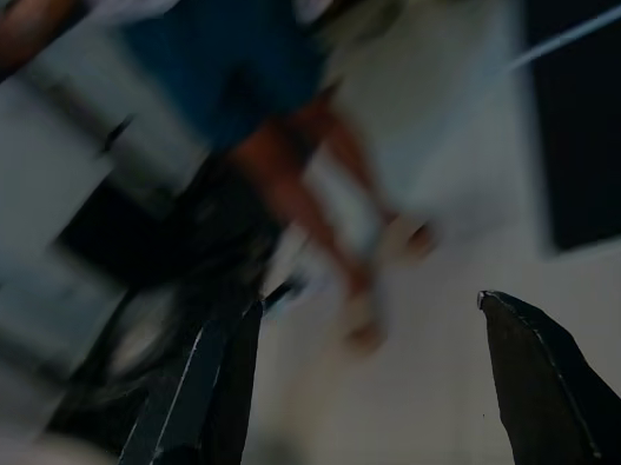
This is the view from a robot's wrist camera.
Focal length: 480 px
I'm trying to tell which is farther from the camera, the surface at column 582, row 386 or the surface at column 45, row 459.
[a] the surface at column 45, row 459
[b] the surface at column 582, row 386
Answer: a
how far is it the surface at column 169, row 42 to the surface at column 594, row 439
[a] 98.9 centimeters
[b] 57.2 centimeters
Answer: a
Could you estimate how far the surface at column 526, row 452 is from the camera?
[a] 27.7 centimeters
[b] 12.6 centimeters
[c] 18.7 centimeters
[d] 8.5 centimeters
Answer: d
Depth of the surface at column 169, row 42 from the viewer?
[a] 25.0 centimeters
[b] 92.0 centimeters
[c] 13.1 centimeters
[d] 48.0 centimeters
Answer: b
In terms of distance from the camera, does the surface at column 594, row 439 exceed the surface at column 311, row 217?
[a] No
[b] Yes
Answer: a
I want to know how far the surface at column 572, row 241 is from the camera.
[a] 333.7 centimeters
[b] 178.0 centimeters
[c] 95.0 centimeters
Answer: c
